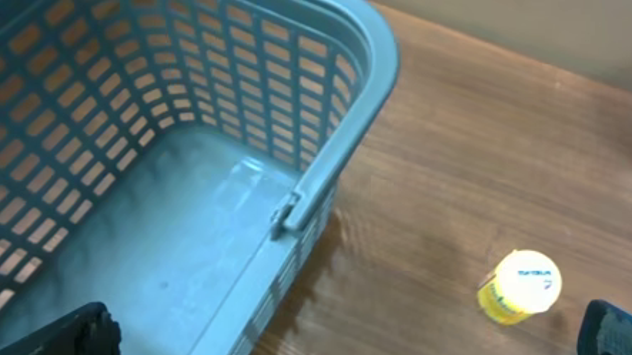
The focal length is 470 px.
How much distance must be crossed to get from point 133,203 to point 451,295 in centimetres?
36.8

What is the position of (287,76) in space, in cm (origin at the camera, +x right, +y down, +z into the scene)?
(-2.5, -9.1, 41.4)

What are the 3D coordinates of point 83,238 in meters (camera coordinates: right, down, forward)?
(-0.247, 0.065, 0.513)

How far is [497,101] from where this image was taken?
62.3 centimetres

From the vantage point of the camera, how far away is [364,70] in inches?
12.45

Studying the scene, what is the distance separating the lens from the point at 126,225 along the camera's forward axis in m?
0.521

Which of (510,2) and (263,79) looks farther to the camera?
(510,2)

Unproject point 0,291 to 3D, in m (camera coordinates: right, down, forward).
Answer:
(-0.297, 0.107, 0.458)

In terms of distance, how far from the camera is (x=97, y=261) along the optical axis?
0.504 m

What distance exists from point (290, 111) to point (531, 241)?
1.046ft

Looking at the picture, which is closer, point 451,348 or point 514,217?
point 451,348

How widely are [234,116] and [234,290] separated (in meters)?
0.311

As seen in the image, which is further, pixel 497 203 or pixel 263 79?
pixel 497 203

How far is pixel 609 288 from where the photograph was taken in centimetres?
49.7

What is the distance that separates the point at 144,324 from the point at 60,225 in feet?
0.437

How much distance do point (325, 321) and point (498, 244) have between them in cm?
21.7

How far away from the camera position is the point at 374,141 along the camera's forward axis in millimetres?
601

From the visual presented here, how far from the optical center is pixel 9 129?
1.300ft

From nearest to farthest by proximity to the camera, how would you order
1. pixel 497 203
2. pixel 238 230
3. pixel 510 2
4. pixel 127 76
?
pixel 127 76, pixel 238 230, pixel 497 203, pixel 510 2

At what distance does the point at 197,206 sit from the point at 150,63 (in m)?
0.161

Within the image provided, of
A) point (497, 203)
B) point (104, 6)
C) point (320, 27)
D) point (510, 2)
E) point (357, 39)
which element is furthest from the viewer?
point (510, 2)

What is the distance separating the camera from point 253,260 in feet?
0.806

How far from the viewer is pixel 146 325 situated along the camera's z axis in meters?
0.474
